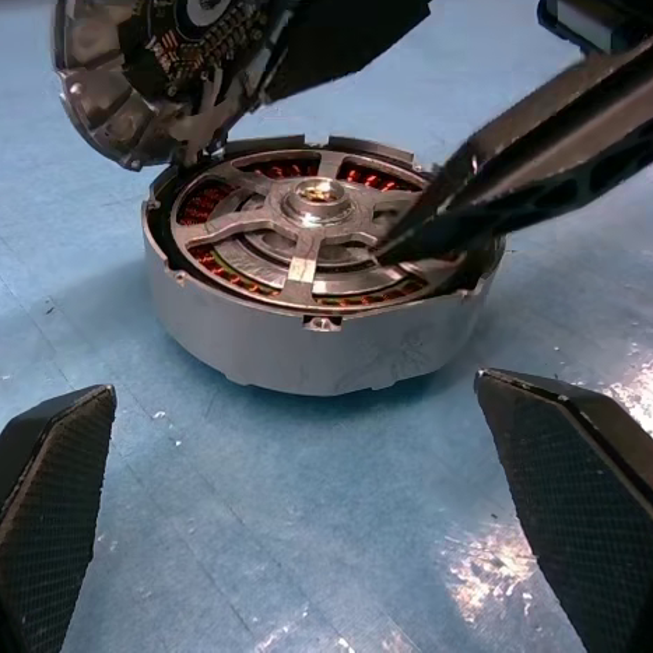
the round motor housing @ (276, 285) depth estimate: 12.3 cm
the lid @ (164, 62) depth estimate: 12.7 cm
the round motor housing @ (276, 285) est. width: 8.2 cm
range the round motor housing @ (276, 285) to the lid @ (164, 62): 5.9 cm
